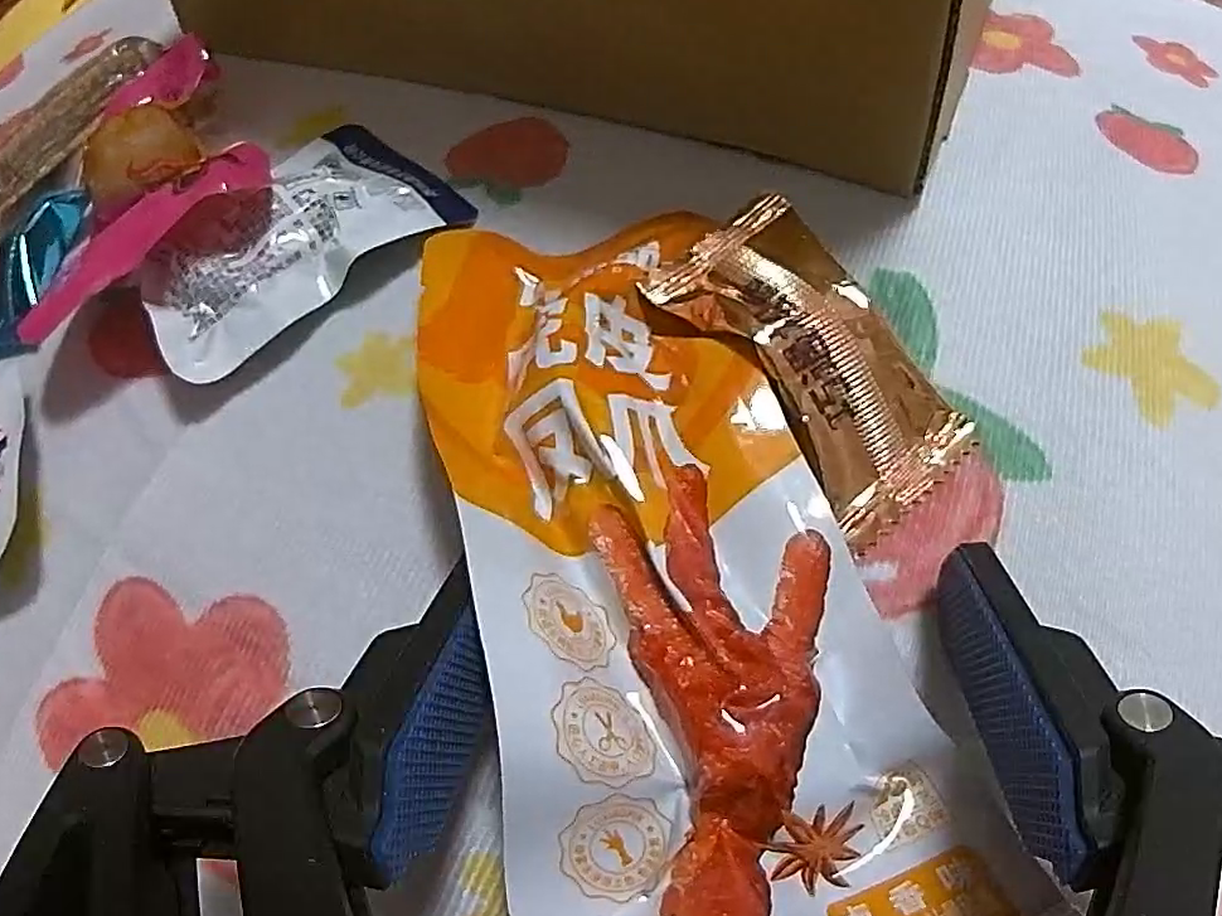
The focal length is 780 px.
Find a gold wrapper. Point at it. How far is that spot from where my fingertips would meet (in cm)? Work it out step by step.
Where the fingertips would meet: at (731, 569), depth ≈ 12.9 cm
Gold wrapper: at (876, 427), depth ≈ 13.3 cm
Forward = object depth − fingertip depth = 13.3 − 12.9 = 0.4 cm
Right of the fingertips ≈ 2.5 cm
Down from the fingertips ≈ -2.4 cm
Straight-line distance = √(forward² + right² + down²) = √(0.4² + 2.5² + (-2.4)²) = 3.5 cm
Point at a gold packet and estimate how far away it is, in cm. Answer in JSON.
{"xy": [106, 76], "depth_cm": 19.3}
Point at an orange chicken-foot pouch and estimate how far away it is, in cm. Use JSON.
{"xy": [764, 877], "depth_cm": 8.1}
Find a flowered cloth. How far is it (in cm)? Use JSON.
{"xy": [1163, 263], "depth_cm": 17.2}
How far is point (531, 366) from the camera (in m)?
0.129
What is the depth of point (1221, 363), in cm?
15.2
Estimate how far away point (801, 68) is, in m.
0.167
